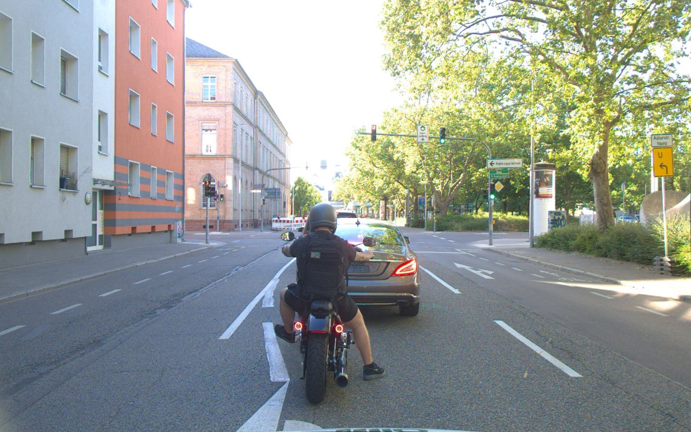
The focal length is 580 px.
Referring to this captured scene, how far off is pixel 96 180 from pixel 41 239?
4028mm

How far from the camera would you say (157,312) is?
943 cm

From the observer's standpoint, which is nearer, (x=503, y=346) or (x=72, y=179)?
(x=503, y=346)

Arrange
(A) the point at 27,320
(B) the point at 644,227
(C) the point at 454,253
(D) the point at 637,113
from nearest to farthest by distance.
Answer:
1. (A) the point at 27,320
2. (B) the point at 644,227
3. (D) the point at 637,113
4. (C) the point at 454,253

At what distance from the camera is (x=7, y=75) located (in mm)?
14655

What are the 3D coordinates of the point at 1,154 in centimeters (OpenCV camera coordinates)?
(-897, -142, 1490)

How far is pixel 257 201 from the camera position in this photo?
60.6 meters

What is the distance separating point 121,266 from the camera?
1700 centimetres

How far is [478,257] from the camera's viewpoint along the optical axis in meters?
22.0

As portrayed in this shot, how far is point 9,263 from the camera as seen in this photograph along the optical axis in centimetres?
1508

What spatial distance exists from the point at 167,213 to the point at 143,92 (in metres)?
6.07

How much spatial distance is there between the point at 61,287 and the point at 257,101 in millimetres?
49597

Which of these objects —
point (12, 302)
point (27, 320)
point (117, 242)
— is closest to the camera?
point (27, 320)

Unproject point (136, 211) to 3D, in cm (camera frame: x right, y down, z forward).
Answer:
(-887, -2, 2406)

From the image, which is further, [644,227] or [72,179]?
[72,179]

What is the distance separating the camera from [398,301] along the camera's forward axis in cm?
812

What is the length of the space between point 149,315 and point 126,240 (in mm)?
15311

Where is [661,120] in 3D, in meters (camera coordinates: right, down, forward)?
(12.68, -3.60, 23.77)

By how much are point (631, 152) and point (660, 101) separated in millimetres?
5859

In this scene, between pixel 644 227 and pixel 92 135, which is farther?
pixel 92 135

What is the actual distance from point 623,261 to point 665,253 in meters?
2.66

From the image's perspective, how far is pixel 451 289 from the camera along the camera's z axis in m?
11.9

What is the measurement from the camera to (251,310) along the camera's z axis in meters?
9.35
